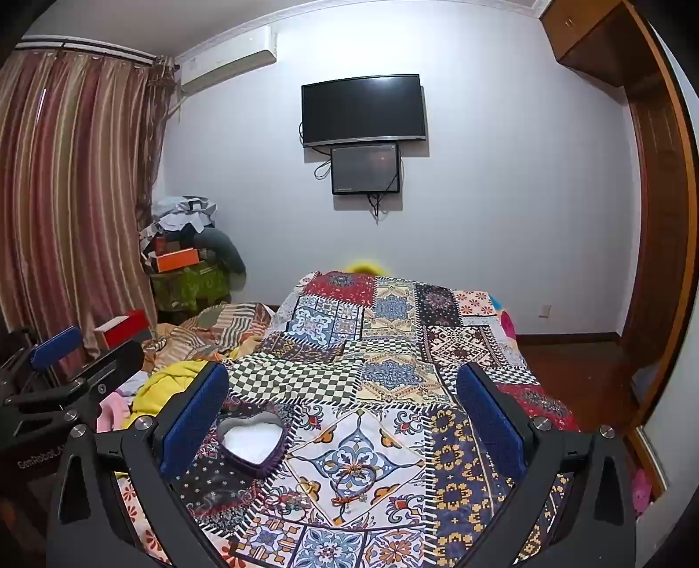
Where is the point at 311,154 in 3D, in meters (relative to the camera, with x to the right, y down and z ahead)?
(-0.228, -0.809, 1.547)

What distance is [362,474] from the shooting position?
28.8cm

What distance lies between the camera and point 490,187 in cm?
138.1

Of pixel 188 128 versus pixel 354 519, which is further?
pixel 188 128

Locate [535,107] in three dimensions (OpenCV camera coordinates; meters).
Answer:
(1.191, -1.118, 1.143)

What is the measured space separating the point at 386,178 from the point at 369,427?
4.449ft

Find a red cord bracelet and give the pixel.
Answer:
(354,482)

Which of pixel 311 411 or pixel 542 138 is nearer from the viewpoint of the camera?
pixel 311 411

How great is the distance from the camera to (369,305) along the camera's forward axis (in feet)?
2.907

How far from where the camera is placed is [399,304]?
874mm

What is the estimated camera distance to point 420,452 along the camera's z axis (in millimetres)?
305

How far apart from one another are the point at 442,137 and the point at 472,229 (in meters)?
0.573

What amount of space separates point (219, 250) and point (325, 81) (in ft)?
4.244

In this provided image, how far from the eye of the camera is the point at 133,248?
145.1cm

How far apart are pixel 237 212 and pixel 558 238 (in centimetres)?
217.6

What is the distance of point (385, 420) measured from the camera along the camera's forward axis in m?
0.361

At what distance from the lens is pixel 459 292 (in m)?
0.929

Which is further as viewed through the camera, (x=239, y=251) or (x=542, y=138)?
(x=239, y=251)
